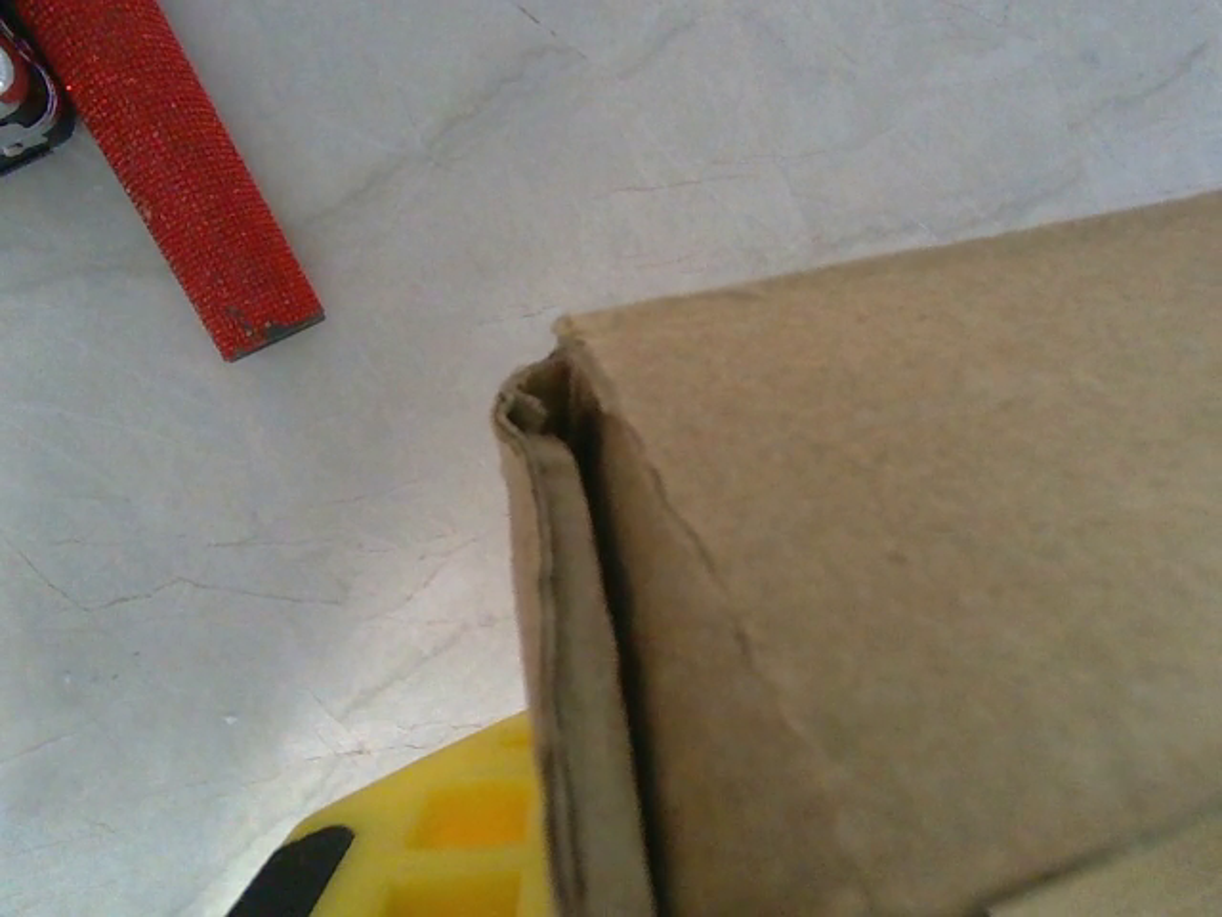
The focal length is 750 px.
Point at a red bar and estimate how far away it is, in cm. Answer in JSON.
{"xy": [191, 172], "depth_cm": 23.8}
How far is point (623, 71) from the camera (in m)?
0.30
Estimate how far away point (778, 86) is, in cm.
32.2
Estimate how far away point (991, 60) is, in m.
0.35
